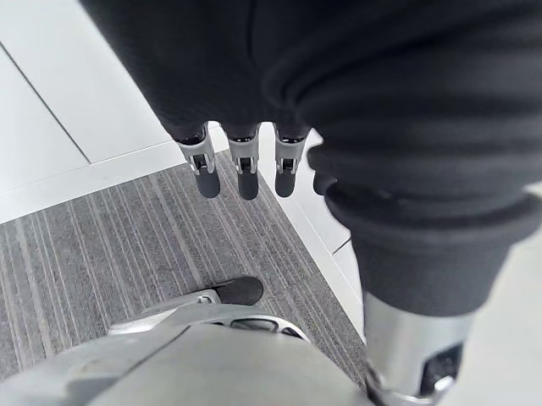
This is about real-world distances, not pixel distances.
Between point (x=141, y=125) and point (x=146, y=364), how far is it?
53.8 centimeters.

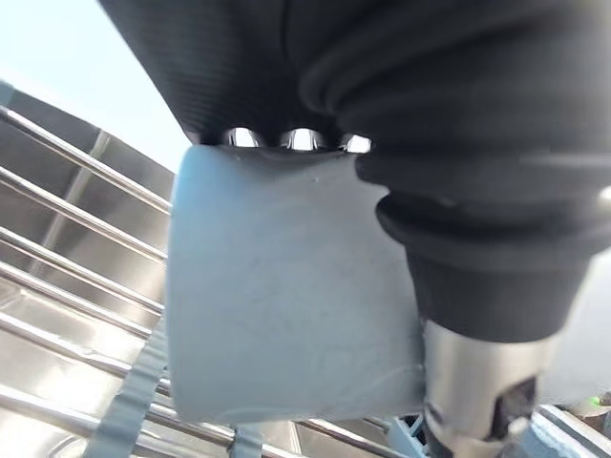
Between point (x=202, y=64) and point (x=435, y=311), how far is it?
7.4 centimeters.

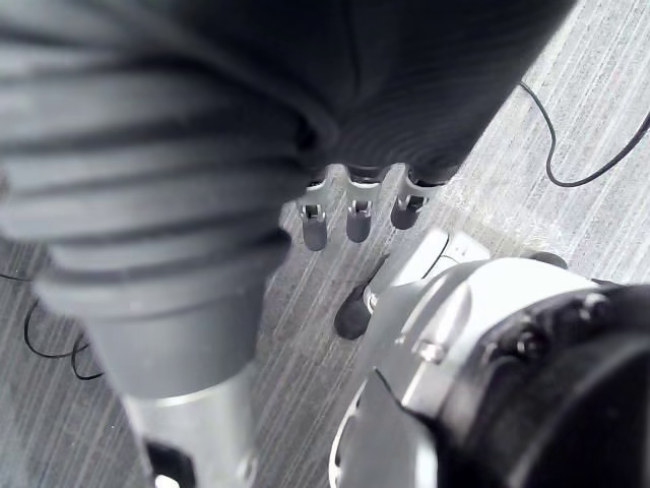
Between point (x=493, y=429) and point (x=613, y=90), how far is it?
71.7 centimeters.

